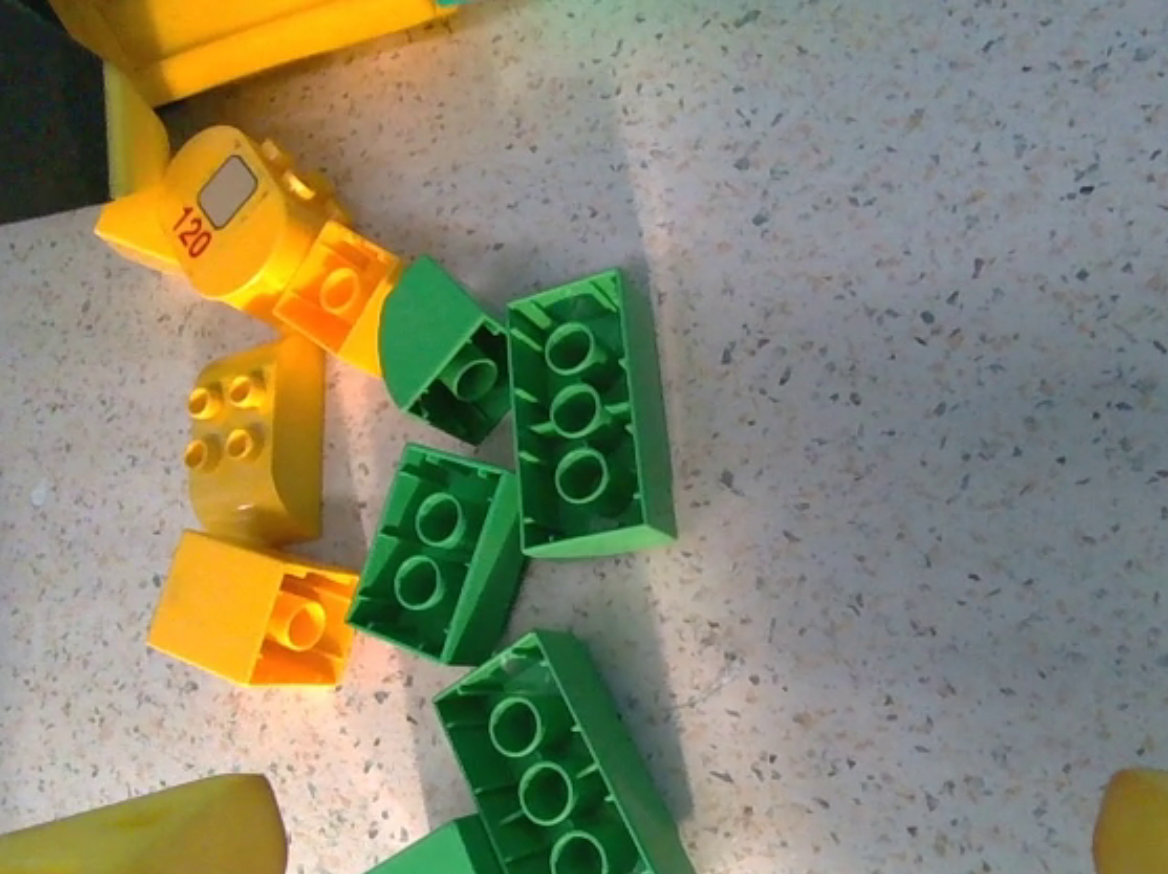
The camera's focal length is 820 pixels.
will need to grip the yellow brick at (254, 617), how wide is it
32 millimeters

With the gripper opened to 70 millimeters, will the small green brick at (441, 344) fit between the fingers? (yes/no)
yes

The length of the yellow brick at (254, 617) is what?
48 millimeters

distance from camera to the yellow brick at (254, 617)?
200 millimeters

